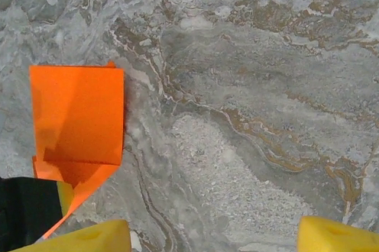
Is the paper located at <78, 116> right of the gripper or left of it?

left

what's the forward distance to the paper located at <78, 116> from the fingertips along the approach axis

22.2 centimetres

